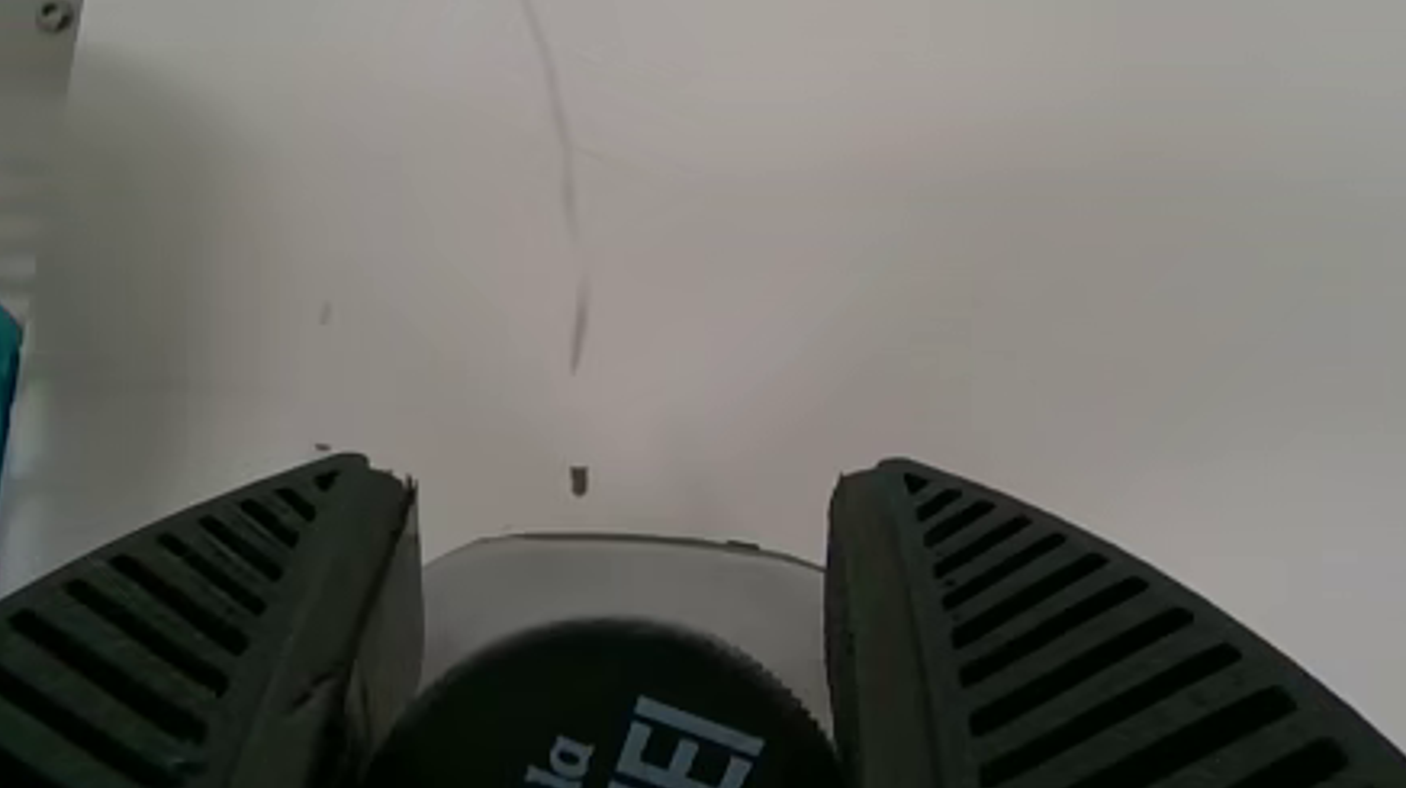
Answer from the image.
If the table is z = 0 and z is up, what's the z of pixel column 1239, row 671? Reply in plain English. Relative to the table, the height of pixel column 1239, row 671 is 19.4 centimeters.
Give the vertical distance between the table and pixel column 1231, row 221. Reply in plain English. Relative to the table, the height of pixel column 1231, row 221 is 0.0 centimeters.
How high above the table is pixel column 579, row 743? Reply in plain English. Pixel column 579, row 743 is 18.3 centimeters above the table.
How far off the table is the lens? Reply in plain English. The camera is 28.2 centimeters above the table.
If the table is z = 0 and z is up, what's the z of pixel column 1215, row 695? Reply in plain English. Pixel column 1215, row 695 is 19.6 centimeters above the table.
